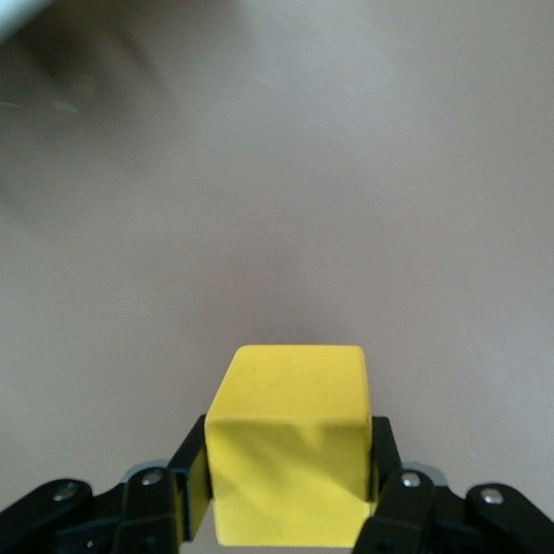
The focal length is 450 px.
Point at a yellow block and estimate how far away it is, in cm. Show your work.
Pixel: (289, 421)
Edges: (207, 446), (369, 446)
Size in pixels = 369 − 207 = 162 px
True size ≈ 4.8 cm
Distance from the camera = focal length × true size ÷ size in pixels = 450 × 4.8 ÷ 162 = 13.3 cm
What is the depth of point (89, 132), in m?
0.378
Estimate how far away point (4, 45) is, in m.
0.360
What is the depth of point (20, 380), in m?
0.424
